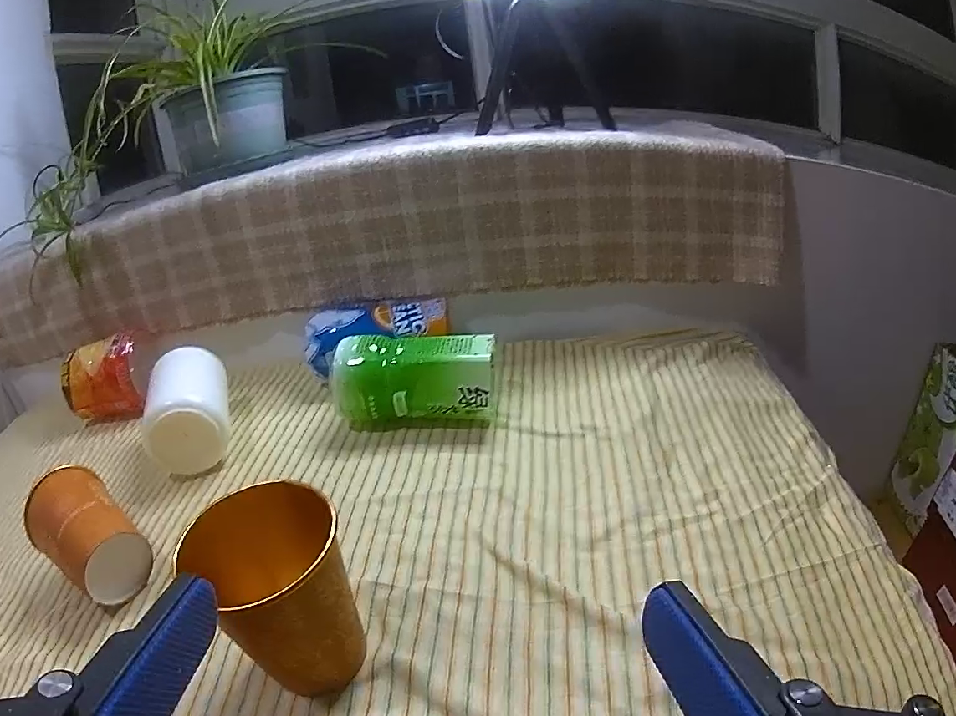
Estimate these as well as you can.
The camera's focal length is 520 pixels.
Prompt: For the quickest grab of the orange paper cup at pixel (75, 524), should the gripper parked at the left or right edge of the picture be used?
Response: left

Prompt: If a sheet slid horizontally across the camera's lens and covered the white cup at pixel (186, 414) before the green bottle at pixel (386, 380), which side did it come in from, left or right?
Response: left

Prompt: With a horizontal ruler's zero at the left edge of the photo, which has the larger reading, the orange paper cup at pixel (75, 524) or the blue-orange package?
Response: the blue-orange package

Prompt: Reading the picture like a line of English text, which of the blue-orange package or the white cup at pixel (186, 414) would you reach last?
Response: the blue-orange package

